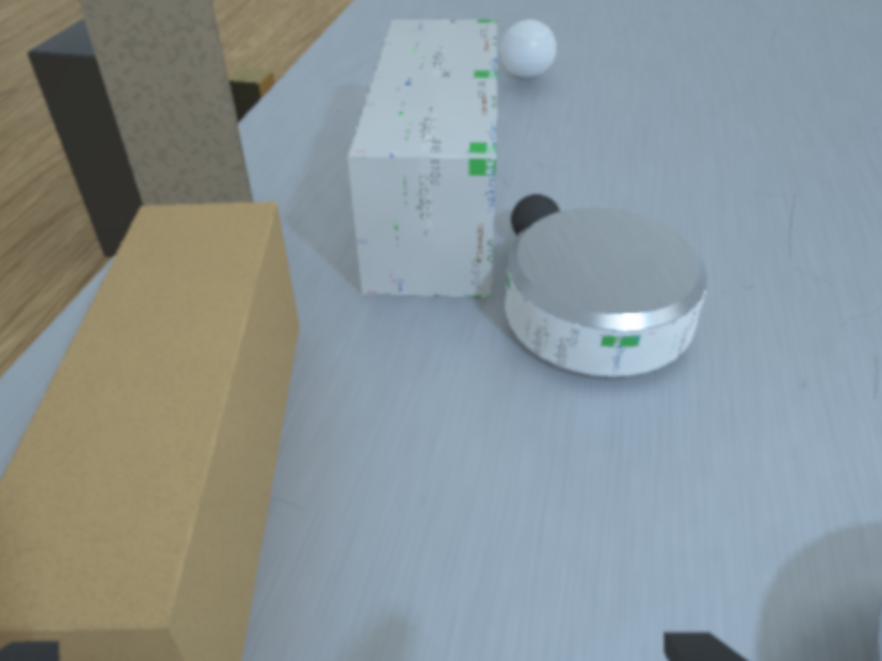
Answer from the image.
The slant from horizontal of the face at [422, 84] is 0°.
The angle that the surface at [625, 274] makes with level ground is 0°.
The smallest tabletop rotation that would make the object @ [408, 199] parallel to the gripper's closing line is 85°.
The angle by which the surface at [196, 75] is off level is 90°.
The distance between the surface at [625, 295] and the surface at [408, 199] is 10.0 centimetres.
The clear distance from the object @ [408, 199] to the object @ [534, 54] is 8.2 centimetres.
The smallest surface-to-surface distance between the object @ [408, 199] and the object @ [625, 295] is 0.8 centimetres.
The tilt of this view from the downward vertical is 47°.
